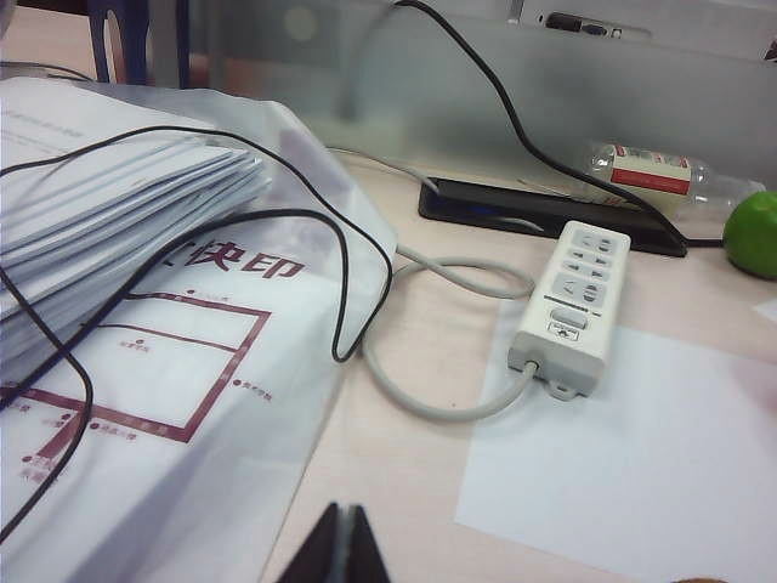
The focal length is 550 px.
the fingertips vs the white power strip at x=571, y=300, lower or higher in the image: Lower.
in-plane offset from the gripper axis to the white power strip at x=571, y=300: Right by 0.123 meters and down by 0.105 meters.
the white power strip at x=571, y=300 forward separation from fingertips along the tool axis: 0.259 meters.
